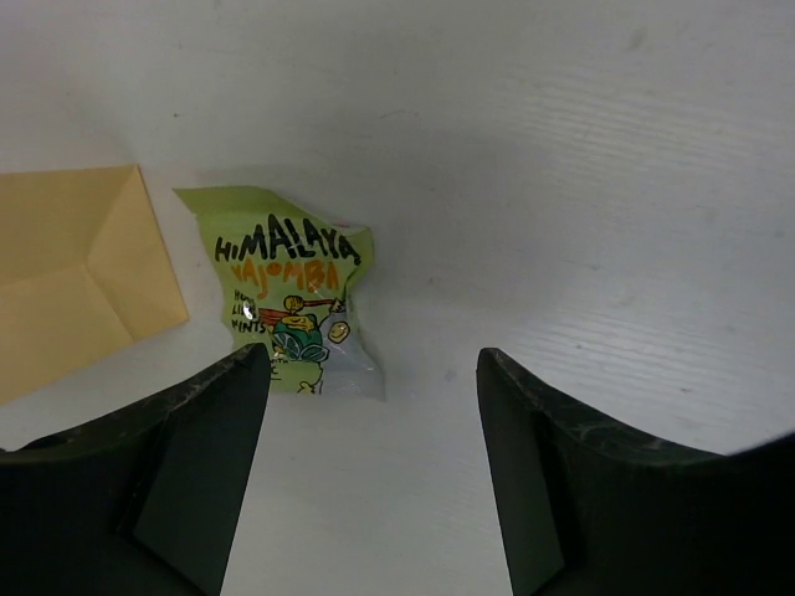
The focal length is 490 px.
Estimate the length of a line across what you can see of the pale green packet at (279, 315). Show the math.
True size ≈ 9.7 cm
Opposite edges: (272, 193), (284, 391)
Size in the image = √((284 - 272)² + (391 - 193)²) = 198 px
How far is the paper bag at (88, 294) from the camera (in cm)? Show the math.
True size ≈ 8.0 cm
Opposite edges: (81, 170), (93, 361)
Size in the image = √((93 - 81)² + (361 - 170)²) = 191 px
Distance = focal length × true size / size in the image = 490 × 8.0 / 191 = 20.5 cm
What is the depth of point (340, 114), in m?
0.203
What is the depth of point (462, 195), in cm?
20.0
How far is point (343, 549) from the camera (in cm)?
26.7
